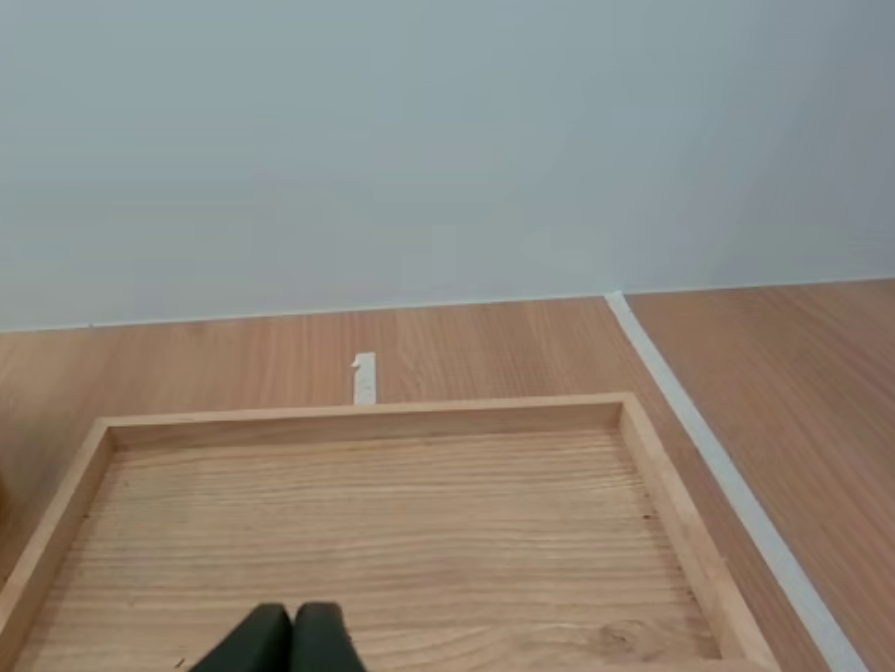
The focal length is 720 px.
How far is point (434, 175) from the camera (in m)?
0.432
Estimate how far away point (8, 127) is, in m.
0.411
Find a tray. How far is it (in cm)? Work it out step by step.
Pixel: (514, 553)
Edges: (5, 585), (721, 559)
Size in pixels = √((721 − 5)² + (585 − 559)²) = 716 px
Real size ≈ 26.2 cm
Depth = focal length × real size / size in pixels = 720 × 26.2 / 716 = 26.3 cm
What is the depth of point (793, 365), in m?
0.396
